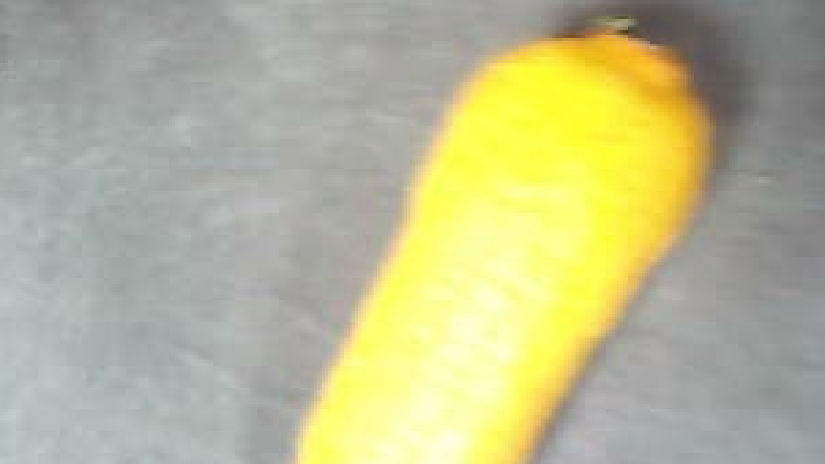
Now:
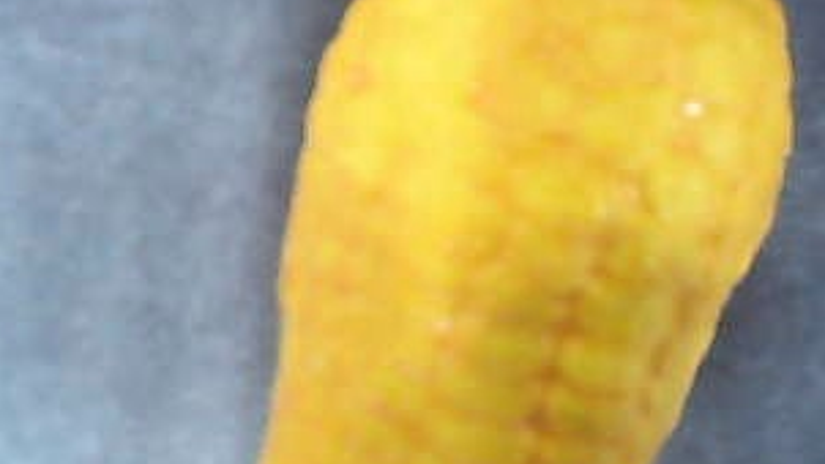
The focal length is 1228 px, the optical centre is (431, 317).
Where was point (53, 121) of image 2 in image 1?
[380, 156]
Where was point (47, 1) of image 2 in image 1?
[381, 90]
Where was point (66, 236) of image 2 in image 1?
[384, 220]
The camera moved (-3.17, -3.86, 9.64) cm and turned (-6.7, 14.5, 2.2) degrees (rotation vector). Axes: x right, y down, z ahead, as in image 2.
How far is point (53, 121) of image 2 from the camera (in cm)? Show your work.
In image 1: (380, 156)
Lens distortion: small
Corrected for the turn = (380, 156) rotated by (6.7, -14.5, -2.2) degrees = (43, 4)
Shift in y = 4 - 121 = -117 px
Pixels from centre = 4 - 317 = -313 px
Depth = (focal length · move down - pixels from centre · move ahead) / shift = (1228 · (-3.86) - (-313) · 9.64) / (-117) = (-4740.08 - (-3017.32)) / (-117) = -1722.76 / (-117) = 14.7 cm
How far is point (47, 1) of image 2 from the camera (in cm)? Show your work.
In image 1: (381, 90)
Lens distortion: small
Corrected for the turn = (381, 90) rotated by (6.7, -14.5, -2.2) degrees = (40, -69)
Shift in y = -69 - 1 = -70 px
Pixels from centre = -69 - 317 = -386 px
Depth = (focal length · move down - pixels from centre · move ahead) / shift = (1228 · (-3.86) - (-386) · 9.64) / (-70) = (-4740.08 - (-3721.04)) / (-70) = -1019.04 / (-70) = 14.6 cm
